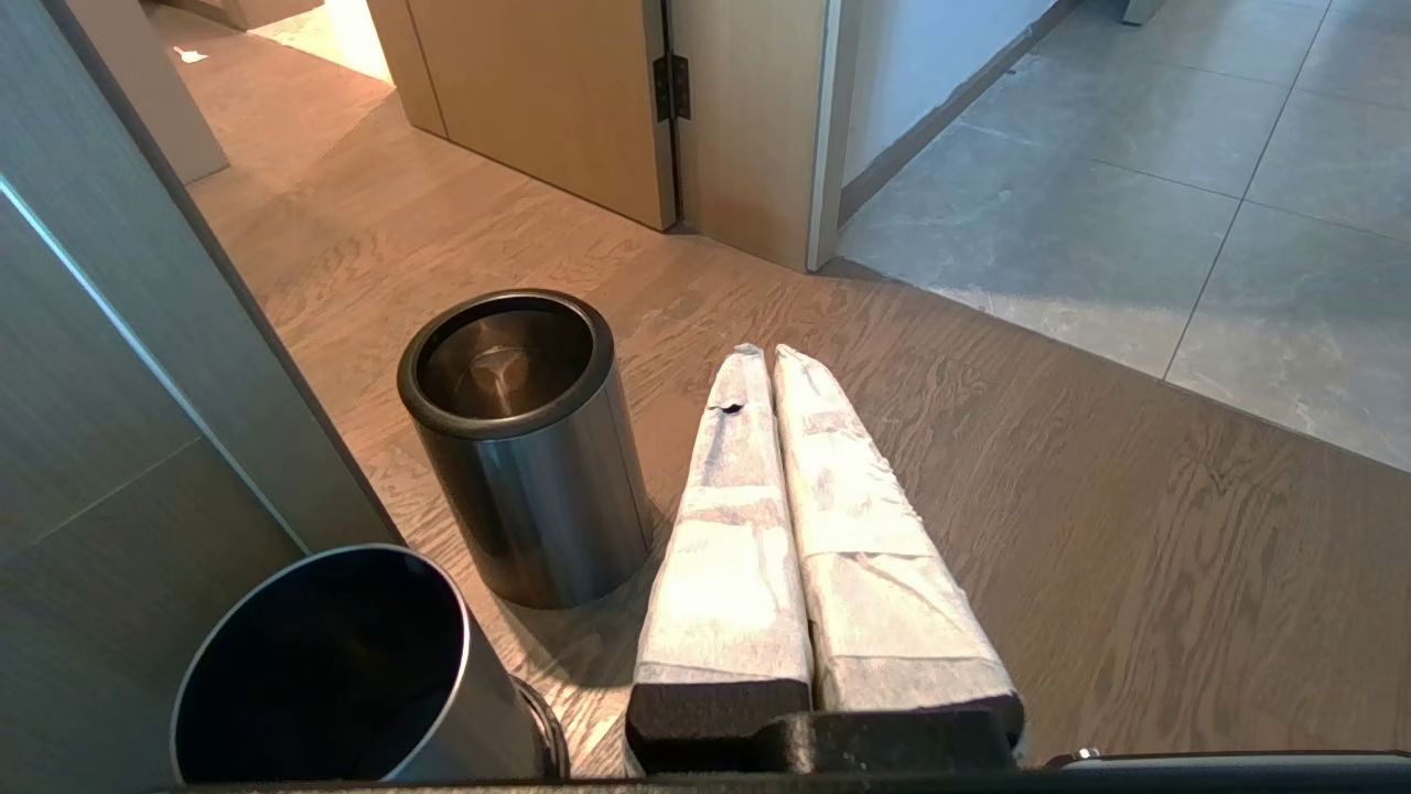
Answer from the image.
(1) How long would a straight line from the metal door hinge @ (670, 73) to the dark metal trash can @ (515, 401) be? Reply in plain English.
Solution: They're about 71.1 centimetres apart.
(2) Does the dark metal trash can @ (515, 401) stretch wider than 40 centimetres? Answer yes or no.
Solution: no
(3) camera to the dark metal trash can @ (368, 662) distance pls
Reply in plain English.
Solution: Close to 62.4 centimetres.
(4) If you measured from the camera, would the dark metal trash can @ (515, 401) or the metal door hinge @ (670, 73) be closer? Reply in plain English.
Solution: That would be the dark metal trash can.
